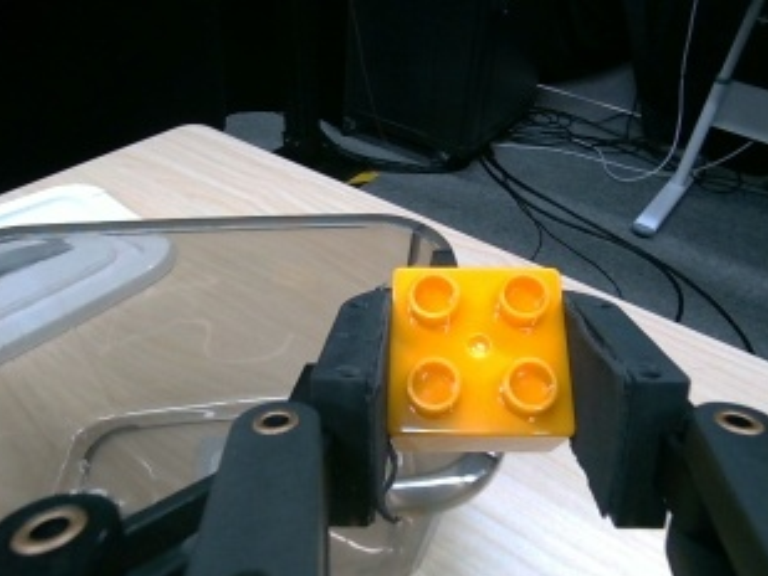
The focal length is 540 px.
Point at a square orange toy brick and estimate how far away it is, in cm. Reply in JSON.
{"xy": [478, 356], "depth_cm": 9.6}
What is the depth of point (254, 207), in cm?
51.2
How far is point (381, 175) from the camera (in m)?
1.83
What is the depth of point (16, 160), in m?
1.03
